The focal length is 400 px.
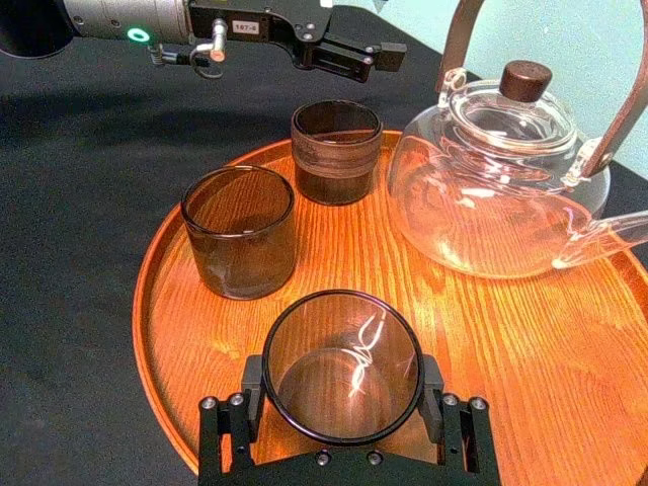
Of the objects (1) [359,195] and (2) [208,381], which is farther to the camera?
(1) [359,195]

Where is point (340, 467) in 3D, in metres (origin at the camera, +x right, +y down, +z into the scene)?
(0.004, 0.067, 0.121)

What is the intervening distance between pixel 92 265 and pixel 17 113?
27.1 centimetres

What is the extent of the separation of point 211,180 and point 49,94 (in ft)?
1.13

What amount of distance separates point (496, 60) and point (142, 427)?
1.778 feet

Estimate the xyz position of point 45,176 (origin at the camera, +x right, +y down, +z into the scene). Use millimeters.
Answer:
(-248, -64, 348)

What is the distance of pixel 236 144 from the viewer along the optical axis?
0.39 m

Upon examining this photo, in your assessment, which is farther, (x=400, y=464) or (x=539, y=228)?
(x=539, y=228)

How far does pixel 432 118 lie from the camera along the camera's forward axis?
273 millimetres

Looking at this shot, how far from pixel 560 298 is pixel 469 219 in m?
0.09

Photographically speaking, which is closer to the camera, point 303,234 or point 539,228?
point 539,228

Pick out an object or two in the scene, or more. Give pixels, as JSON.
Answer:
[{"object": "glass", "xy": [343, 368]}]

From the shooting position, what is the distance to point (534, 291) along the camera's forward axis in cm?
26.9

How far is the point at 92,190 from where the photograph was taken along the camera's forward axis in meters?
0.34

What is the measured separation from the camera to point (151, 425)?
0.20 metres

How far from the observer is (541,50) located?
441 mm

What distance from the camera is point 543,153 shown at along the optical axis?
0.23 meters

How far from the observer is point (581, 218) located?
23.3 centimetres
